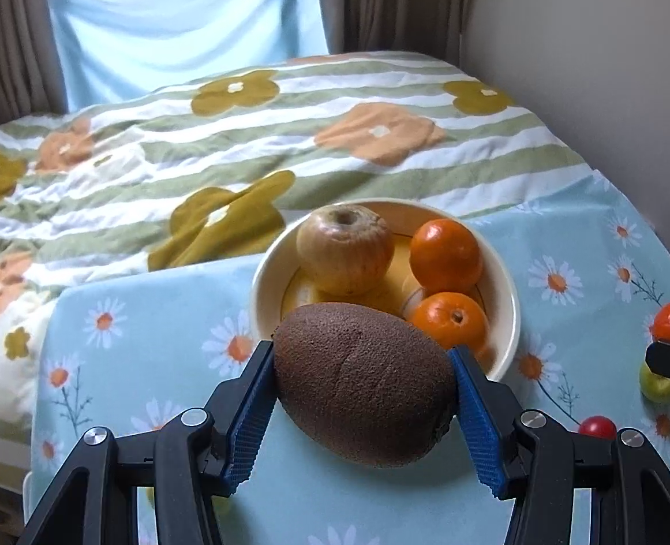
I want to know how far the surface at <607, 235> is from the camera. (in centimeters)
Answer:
Approximately 32.4 centimeters
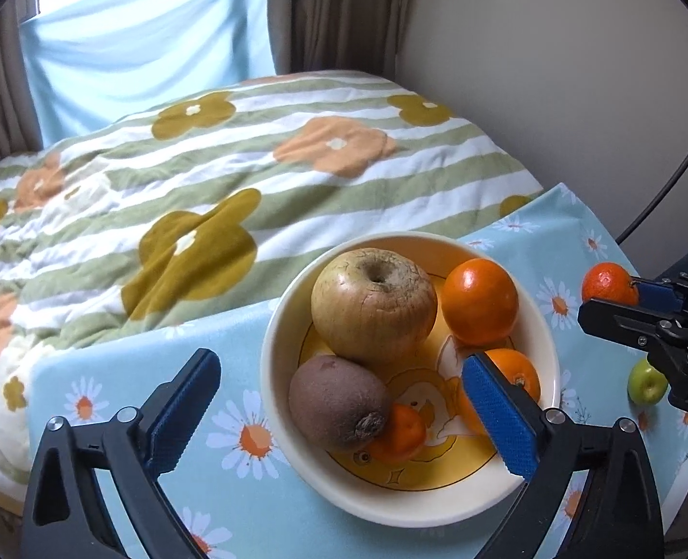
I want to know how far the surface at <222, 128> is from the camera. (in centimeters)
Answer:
Approximately 66.8 centimeters
